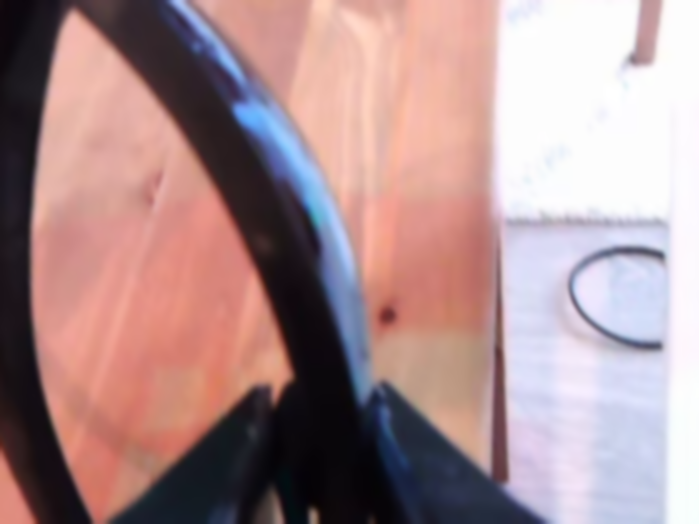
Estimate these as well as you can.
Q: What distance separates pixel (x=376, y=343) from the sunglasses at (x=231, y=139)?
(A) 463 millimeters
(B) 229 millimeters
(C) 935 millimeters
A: (B)
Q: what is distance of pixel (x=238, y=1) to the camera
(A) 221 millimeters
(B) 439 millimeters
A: (B)
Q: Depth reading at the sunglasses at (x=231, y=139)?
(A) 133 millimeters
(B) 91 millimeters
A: (B)
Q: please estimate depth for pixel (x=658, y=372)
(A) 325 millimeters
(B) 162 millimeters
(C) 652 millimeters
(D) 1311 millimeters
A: (D)
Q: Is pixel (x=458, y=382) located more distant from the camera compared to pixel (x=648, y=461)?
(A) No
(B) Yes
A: (A)
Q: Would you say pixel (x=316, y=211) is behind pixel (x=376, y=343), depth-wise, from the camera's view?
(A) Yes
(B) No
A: (B)
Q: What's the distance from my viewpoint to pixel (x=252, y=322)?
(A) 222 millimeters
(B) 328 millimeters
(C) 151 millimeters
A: (B)
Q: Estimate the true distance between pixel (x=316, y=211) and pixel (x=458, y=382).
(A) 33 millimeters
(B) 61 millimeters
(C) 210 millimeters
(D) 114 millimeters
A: (C)
